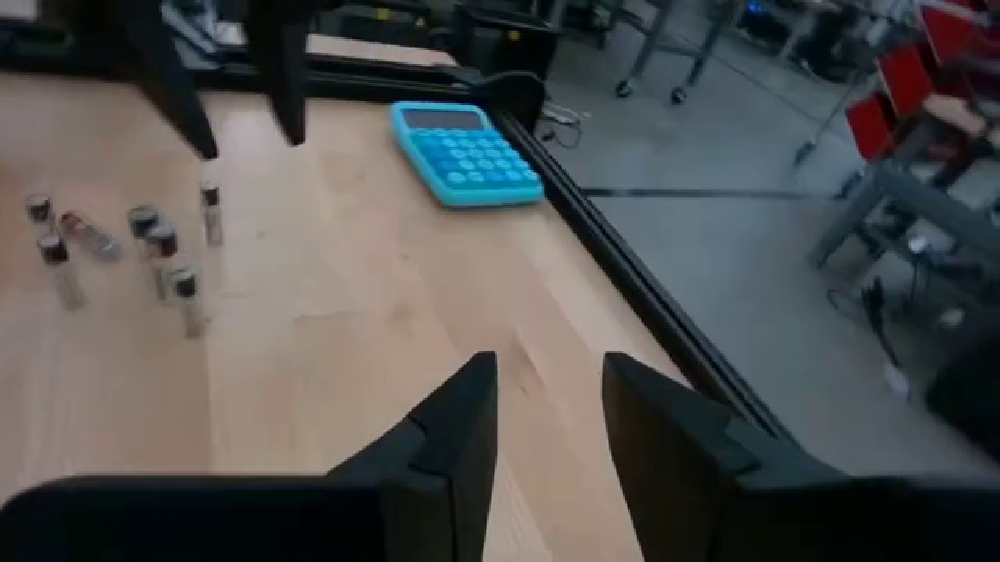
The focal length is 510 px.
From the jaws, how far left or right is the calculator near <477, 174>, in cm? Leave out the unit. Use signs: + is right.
-3.3
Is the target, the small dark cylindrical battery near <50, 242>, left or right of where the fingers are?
left
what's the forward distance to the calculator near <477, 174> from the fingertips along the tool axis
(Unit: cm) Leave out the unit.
35.3
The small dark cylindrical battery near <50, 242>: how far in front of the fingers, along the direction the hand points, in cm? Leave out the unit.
14.5
